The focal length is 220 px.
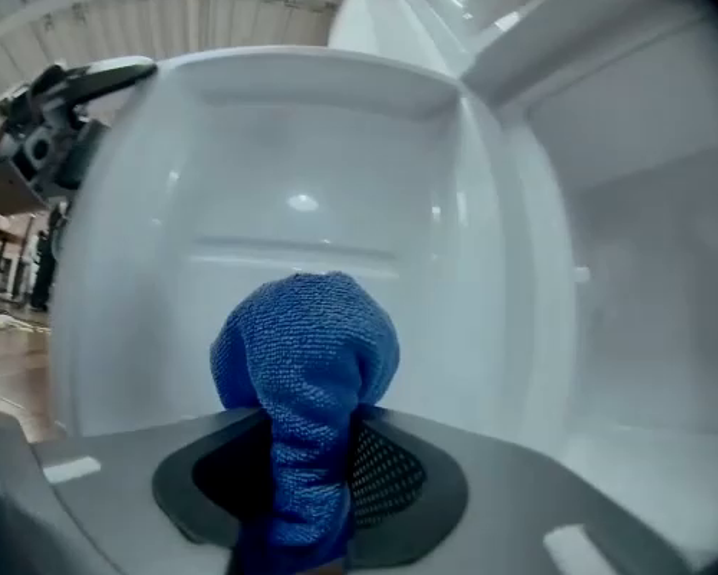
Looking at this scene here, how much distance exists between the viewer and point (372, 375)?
0.096m

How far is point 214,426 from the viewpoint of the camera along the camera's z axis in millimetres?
61

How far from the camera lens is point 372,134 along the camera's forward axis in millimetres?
163

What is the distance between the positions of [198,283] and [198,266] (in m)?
0.013

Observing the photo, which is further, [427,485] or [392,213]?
[392,213]

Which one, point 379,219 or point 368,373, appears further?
point 379,219

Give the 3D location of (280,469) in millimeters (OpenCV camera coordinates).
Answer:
(-30, 78, 72)

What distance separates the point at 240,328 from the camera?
0.287ft

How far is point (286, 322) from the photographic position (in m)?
0.085

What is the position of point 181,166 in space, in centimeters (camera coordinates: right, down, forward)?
(-14.5, -10.8, 13.4)

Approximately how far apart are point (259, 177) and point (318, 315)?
129 mm

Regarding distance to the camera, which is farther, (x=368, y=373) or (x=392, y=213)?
(x=392, y=213)

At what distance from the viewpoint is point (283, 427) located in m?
0.076

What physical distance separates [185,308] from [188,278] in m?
0.024

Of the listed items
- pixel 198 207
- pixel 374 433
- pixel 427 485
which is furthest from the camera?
pixel 198 207

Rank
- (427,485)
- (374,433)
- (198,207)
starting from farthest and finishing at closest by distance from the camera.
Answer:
(198,207), (374,433), (427,485)

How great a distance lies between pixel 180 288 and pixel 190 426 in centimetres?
12.1

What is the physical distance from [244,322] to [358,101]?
0.201 metres

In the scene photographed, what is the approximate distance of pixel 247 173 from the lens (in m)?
0.145

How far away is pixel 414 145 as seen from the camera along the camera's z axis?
16.5cm

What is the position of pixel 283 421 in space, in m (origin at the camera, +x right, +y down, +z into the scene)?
(-0.030, 0.056, 0.077)

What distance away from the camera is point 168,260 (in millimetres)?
132

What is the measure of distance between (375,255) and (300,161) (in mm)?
93
